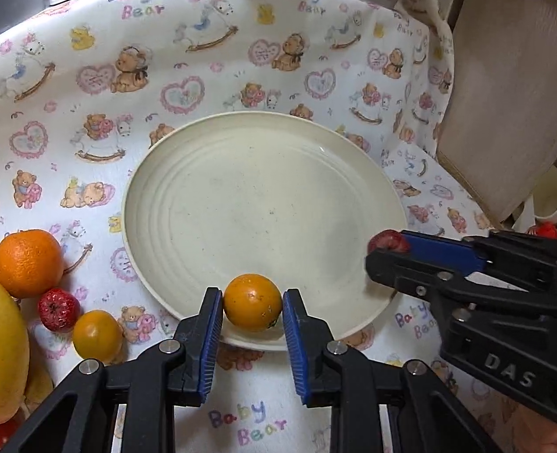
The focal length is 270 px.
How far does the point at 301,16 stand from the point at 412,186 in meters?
0.22

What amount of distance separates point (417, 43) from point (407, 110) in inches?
3.50

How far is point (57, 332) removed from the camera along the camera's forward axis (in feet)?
0.37

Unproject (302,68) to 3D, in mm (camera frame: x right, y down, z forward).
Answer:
(25, -142, 212)

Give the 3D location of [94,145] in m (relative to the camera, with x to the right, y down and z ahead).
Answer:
(-0.143, -0.065, 0.168)

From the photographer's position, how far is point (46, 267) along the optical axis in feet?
0.36

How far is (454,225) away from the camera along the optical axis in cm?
24.3

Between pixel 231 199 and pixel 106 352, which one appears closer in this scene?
pixel 106 352

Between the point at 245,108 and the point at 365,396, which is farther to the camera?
the point at 245,108

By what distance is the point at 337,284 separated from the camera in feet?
0.54

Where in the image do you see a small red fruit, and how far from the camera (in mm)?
[58, 309], 105 mm

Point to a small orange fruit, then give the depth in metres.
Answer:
(97, 336), 0.103 metres

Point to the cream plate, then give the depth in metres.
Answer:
(206, 178), 0.195 metres

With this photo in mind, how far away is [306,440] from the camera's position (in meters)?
0.11

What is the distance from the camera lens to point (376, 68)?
0.24 m

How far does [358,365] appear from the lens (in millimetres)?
71

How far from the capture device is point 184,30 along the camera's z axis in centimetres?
14.0

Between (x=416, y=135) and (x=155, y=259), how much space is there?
0.36 metres

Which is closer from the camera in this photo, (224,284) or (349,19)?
(224,284)

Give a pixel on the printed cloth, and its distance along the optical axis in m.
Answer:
[172, 43], 0.143 m

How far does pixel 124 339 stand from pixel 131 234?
6.2 centimetres
